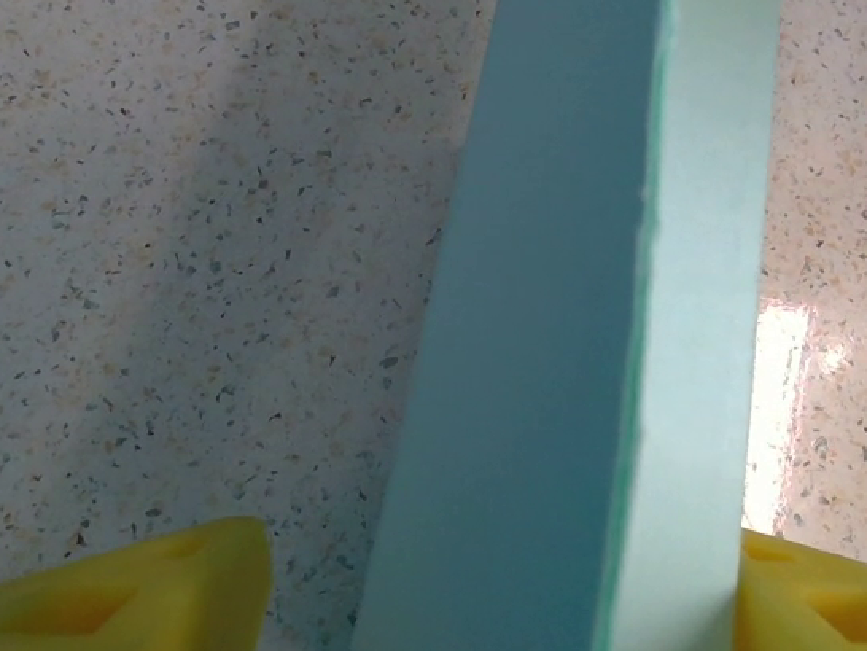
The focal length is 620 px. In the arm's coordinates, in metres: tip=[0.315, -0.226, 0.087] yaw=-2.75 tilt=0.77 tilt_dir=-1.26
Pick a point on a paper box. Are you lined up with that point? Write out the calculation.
Paper box: pixel (573, 343)
Where the gripper would land if it went straight down: (469, 551)
Error right in the picture: about 0.010 m
Error up in the picture: about 0.025 m
Picture right, in the arm's axes = (cos(yaw), sin(yaw)) = (cos(-2.75), sin(-2.75)) = (-0.924, -0.382)
Picture up, in the arm's axes = (-sin(yaw), cos(yaw)) = (0.382, -0.924)
Move = error right * picture right + error up * picture up = 0.010 * (-0.924, -0.382) + 0.025 * (0.382, -0.924) = (0.000, -0.027) m
New position = tip + move = (0.315, -0.226) + (0.000, -0.027) = (0.315, -0.253) m
Distance to move = sqrt(0.000^2 + (-0.027)^2) = 0.027 m
Lined up (within 0.02 m)? 0.027 >= 0.02, so no
